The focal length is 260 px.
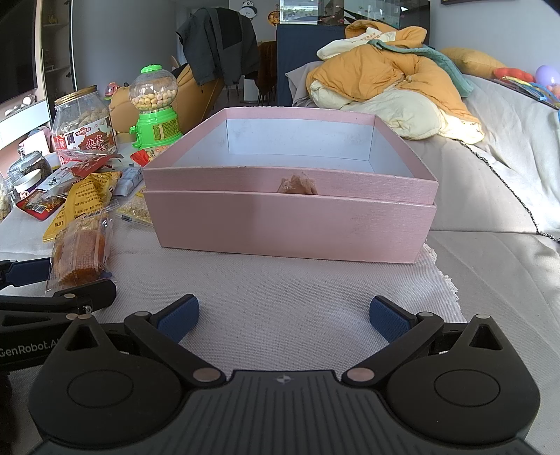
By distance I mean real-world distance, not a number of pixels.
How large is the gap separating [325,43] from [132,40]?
3048 millimetres

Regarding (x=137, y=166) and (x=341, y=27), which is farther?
(x=341, y=27)

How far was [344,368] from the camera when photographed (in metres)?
0.12

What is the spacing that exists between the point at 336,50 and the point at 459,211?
38.34 inches

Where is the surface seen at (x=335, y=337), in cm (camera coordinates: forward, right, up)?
(13.5, 3.0, -5.6)

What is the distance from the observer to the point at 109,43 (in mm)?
1975

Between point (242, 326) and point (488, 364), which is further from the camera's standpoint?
point (242, 326)

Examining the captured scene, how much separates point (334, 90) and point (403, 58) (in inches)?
13.82

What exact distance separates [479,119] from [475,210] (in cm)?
56.8

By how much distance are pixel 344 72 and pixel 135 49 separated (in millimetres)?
3492

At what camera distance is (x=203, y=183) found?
152 mm

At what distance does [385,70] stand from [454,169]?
1.654 ft

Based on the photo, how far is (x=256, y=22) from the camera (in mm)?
3474

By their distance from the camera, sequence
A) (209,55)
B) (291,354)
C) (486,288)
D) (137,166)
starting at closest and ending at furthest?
(291,354) → (486,288) → (137,166) → (209,55)

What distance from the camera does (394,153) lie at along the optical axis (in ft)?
0.71

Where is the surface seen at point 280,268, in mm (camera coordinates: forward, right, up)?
(177, -2, -22)

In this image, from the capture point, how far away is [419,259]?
18.3 cm

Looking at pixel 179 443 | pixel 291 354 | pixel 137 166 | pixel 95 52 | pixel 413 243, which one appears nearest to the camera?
pixel 179 443

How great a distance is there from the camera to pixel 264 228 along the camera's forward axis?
169 mm

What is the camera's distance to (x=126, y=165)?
28.2 centimetres

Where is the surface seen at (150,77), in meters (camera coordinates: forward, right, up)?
(0.328, -0.214, 0.256)

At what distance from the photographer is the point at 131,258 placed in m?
0.18

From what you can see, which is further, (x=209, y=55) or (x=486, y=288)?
(x=209, y=55)
